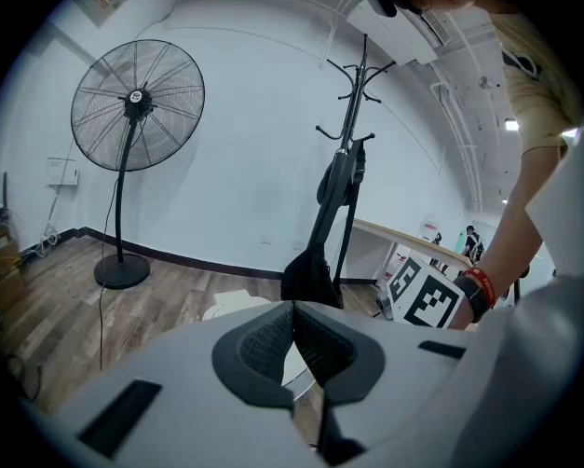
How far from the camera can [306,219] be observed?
1.263m

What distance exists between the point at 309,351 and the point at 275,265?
124.5cm

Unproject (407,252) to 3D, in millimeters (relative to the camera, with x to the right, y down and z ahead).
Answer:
(1836, 297, 1872)

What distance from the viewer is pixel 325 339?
0.215 feet

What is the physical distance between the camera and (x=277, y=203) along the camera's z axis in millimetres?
1141

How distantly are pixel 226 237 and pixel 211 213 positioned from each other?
0.219 metres

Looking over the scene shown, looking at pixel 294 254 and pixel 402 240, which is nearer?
pixel 402 240

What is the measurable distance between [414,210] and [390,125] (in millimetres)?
1318

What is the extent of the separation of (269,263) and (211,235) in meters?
0.553

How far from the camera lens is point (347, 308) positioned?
1.246 m

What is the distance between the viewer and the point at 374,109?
1.151 meters

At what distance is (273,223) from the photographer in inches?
46.31

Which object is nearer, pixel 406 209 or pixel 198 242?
pixel 198 242

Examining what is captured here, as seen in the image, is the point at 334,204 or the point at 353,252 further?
the point at 353,252

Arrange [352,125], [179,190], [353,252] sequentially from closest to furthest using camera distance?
1. [352,125]
2. [179,190]
3. [353,252]

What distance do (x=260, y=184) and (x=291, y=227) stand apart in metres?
0.444

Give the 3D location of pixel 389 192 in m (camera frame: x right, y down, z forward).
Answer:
(1.220, -0.515, 1.516)

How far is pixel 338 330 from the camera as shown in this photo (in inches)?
2.41

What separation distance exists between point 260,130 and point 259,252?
995 millimetres

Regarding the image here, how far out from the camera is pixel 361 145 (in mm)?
519

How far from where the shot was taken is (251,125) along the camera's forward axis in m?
0.902

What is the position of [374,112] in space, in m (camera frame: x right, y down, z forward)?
(0.942, -1.385, 1.161)

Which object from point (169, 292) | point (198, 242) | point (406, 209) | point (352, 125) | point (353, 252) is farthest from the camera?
point (406, 209)
